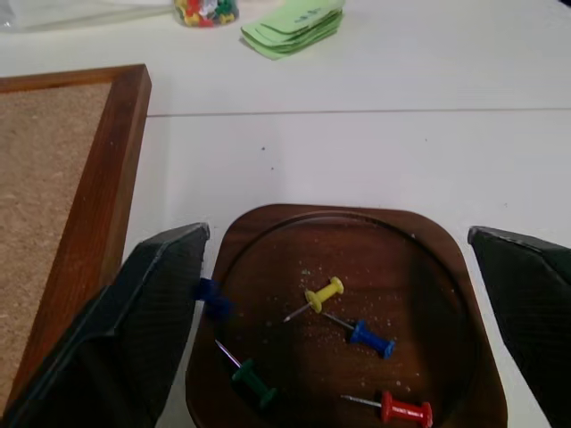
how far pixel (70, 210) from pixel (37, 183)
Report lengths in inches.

About 1.2 inches apart.

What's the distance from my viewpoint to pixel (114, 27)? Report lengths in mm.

Estimated at 326 millimetres.

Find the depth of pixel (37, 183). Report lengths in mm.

Roughly 173 millimetres from the viewpoint.

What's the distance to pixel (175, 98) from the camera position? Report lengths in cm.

It's roughly 23.8 centimetres from the lens.

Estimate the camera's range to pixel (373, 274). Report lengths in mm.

I'd say 145 millimetres.

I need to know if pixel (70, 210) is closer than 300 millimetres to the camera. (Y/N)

Y

